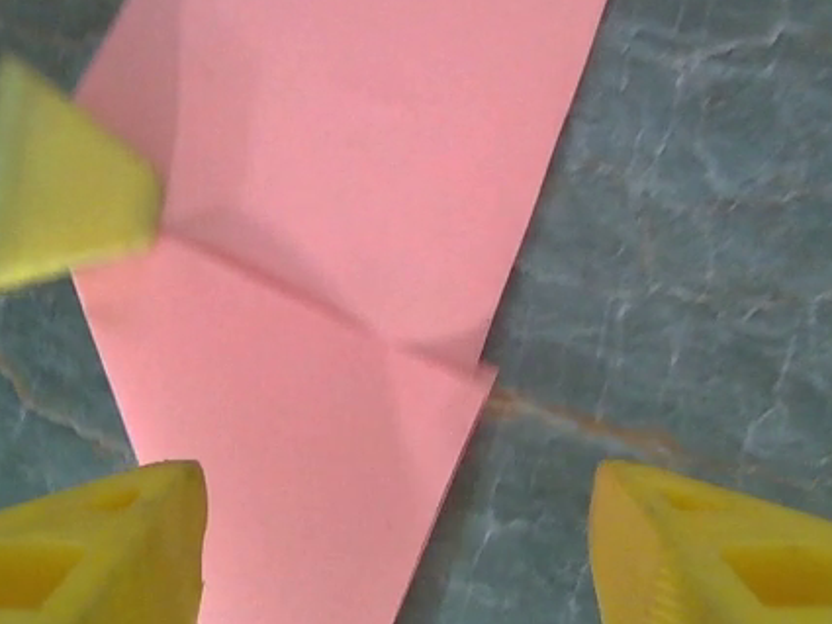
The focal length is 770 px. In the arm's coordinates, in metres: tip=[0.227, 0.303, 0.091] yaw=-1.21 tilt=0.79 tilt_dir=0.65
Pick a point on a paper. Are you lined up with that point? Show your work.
Paper: pixel (343, 51)
Where the gripper would land if it went straight down: (498, 474)
Error right in the picture ≈ -0.033 m
Error up in the picture ≈ 0.101 m
Picture right, in the arm's axes = (cos(yaw), sin(yaw)) = (cos(-1.21), sin(-1.21)) = (0.353, -0.936)
Picture up, in the arm's axes = (-sin(yaw), cos(yaw)) = (0.936, 0.353)
Move = error right × picture right + error up × picture up = -0.033 × (0.353, -0.936) + 0.101 × (0.936, 0.353) = (0.083, 0.067) m
New position = tip + move = (0.227, 0.303) + (0.083, 0.067) = (0.310, 0.370) m
Length of the move = √(0.083² + 0.067²) = 0.107 m
Lined up (within 0.02 m)? 0.107 ≥ 0.02, so no
